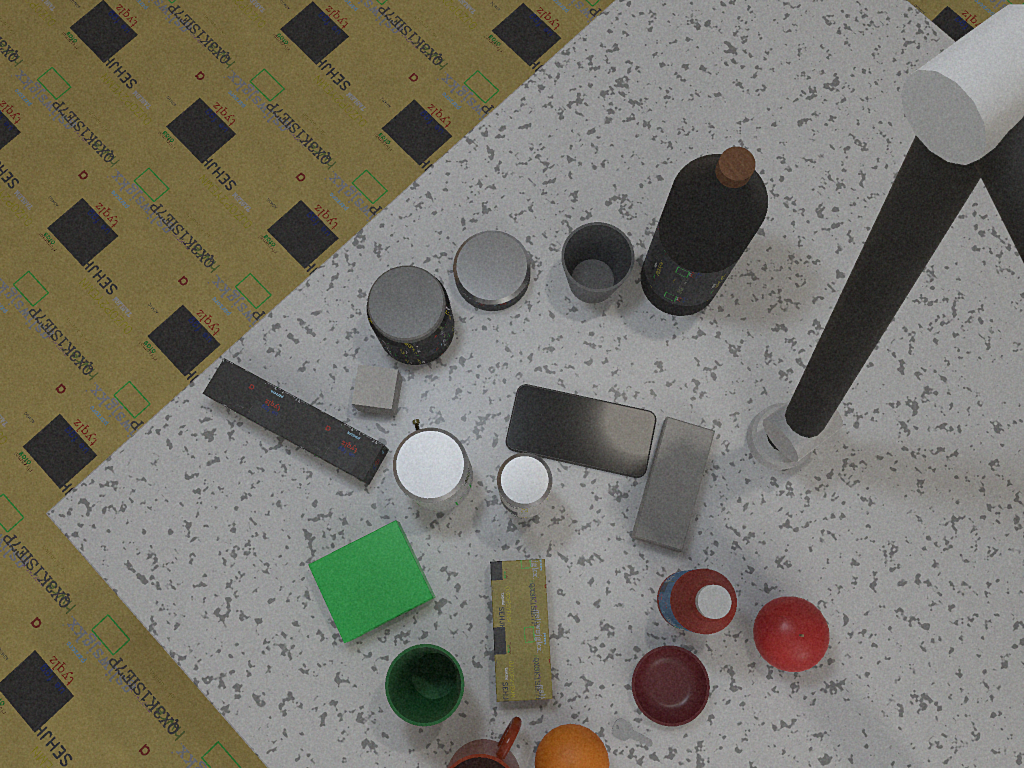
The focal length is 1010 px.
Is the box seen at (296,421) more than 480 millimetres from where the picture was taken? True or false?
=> true
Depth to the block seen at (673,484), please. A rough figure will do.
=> 1062 millimetres
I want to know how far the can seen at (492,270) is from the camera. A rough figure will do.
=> 1105 millimetres
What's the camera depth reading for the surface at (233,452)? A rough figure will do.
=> 1103 millimetres
